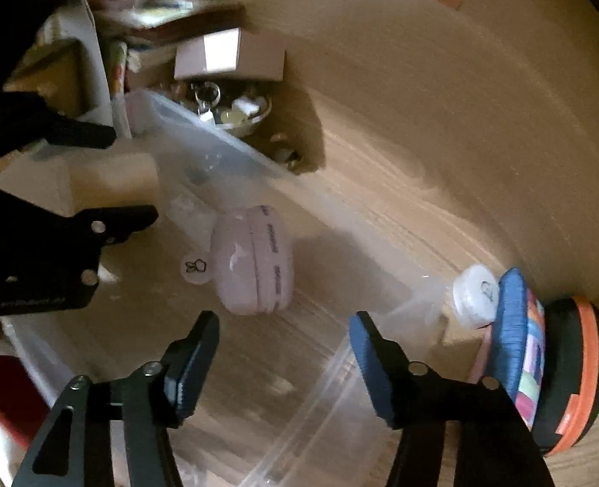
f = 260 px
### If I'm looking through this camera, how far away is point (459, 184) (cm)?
20.4cm

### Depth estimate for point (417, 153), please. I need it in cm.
20.9cm

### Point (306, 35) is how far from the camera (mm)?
179mm

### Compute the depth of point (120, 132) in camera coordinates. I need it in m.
0.161m

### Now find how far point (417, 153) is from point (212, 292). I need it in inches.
8.0in

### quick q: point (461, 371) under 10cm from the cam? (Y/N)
N

